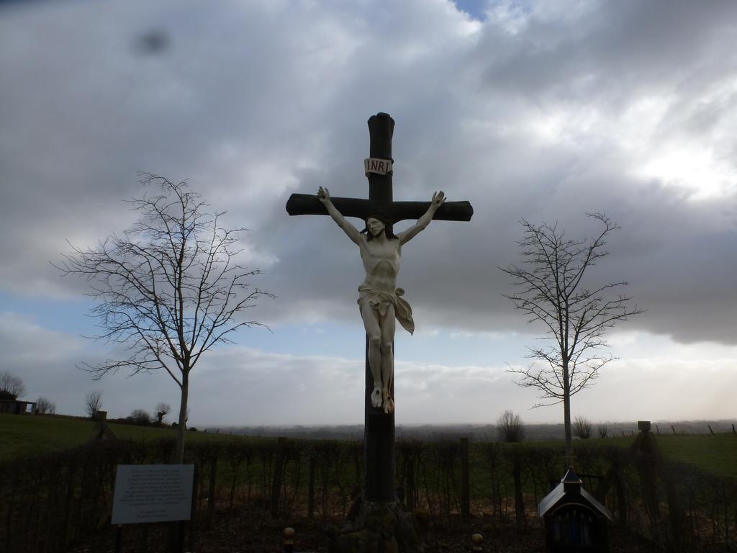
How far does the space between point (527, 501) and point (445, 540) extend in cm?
324

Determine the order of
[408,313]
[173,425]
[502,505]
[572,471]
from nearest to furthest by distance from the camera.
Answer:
[572,471]
[408,313]
[502,505]
[173,425]

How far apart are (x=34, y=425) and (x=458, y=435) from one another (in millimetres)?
21236

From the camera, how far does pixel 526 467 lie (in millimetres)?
8977

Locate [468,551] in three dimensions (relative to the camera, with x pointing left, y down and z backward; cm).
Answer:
(-144, 396, -701)

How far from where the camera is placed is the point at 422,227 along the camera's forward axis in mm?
5742

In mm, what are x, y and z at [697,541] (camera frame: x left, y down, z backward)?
(-4472, 3592, -6617)

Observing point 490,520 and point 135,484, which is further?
point 490,520

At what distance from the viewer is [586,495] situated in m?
4.34

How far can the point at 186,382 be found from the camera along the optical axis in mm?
7957

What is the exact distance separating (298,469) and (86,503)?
11.8 feet

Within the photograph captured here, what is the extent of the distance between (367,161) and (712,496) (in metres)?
6.33

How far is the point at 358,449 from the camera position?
361 inches

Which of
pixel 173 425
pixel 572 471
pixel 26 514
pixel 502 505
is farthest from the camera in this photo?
pixel 173 425

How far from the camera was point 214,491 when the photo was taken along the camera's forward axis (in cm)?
891

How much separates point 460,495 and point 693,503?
12.6ft

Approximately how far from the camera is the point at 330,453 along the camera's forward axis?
9156 mm

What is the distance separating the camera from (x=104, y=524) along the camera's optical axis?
325 inches

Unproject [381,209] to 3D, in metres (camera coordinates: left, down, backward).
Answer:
(-0.16, -0.80, -5.87)

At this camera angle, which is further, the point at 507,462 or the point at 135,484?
the point at 507,462

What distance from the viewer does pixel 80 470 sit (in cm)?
800

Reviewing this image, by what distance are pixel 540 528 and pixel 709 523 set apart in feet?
8.48

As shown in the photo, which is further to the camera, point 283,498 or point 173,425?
point 173,425
